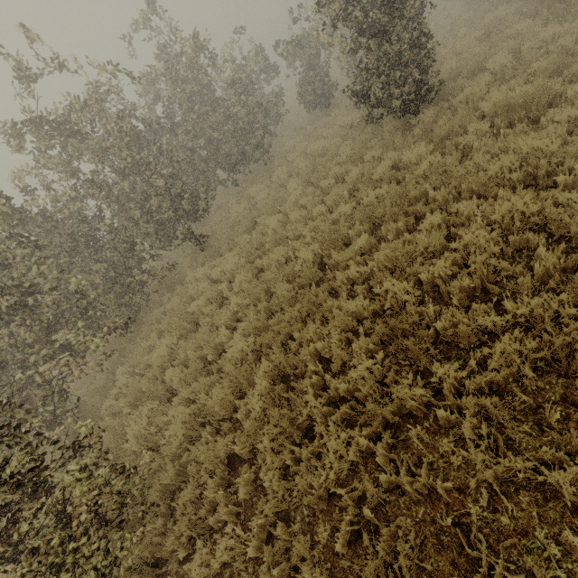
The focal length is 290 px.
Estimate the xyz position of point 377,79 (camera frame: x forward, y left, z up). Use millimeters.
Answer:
(8609, -2650, 6228)

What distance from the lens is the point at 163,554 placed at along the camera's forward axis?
3941 mm

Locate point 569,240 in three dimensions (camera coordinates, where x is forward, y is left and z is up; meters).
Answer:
(4.16, -4.04, 0.70)

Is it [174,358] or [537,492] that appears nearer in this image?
[537,492]

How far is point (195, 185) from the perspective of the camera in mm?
10984

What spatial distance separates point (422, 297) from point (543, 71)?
6.96 meters

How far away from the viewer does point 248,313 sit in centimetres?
677

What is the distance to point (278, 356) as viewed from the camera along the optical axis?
193 inches

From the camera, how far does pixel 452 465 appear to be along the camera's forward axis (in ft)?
10.4

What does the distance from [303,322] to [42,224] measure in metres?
7.17

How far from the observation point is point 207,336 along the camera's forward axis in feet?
21.3

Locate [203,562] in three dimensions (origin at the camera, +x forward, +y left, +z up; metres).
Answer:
(3.67, 1.08, -3.47)

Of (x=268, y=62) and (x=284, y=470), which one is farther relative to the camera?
(x=268, y=62)

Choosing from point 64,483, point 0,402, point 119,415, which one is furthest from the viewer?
point 119,415

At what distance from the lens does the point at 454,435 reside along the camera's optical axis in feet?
10.0

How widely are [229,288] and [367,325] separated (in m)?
4.82

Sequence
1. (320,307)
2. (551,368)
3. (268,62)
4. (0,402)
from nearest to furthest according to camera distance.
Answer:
(551,368) → (0,402) → (320,307) → (268,62)

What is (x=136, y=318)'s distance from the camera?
10156 millimetres

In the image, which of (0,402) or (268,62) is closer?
(0,402)

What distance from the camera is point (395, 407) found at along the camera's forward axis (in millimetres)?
3652

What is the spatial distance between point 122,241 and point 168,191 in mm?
2212

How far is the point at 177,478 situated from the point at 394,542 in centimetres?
353

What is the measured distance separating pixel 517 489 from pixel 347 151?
915 cm
